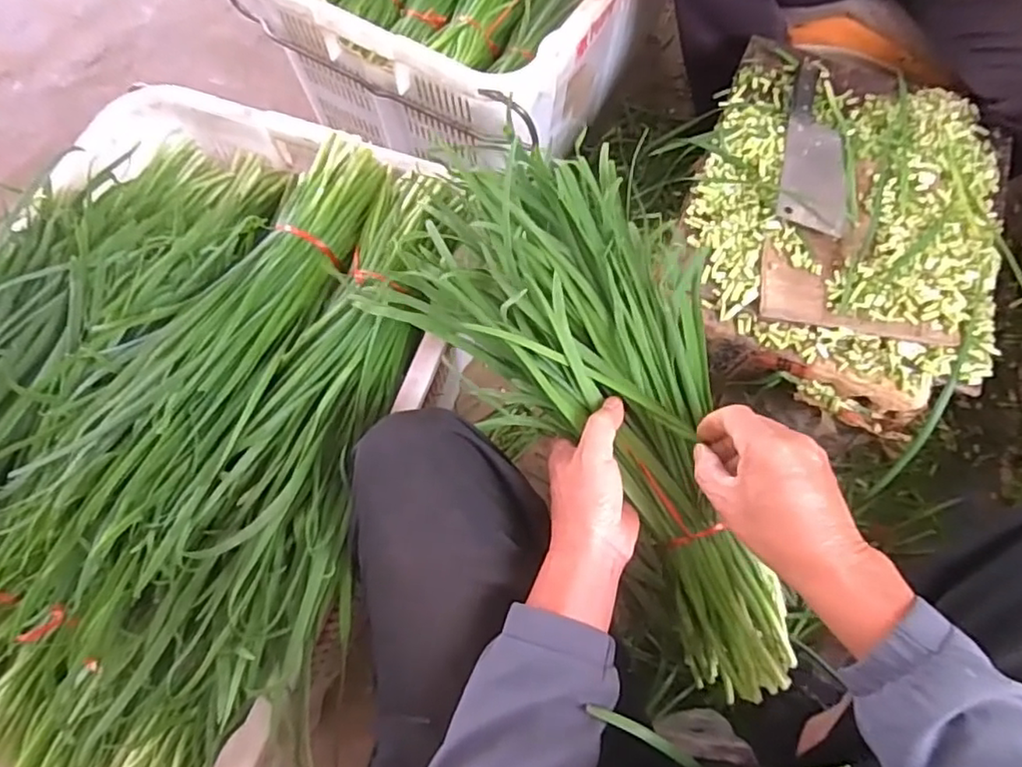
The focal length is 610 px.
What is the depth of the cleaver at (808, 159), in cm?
77.4
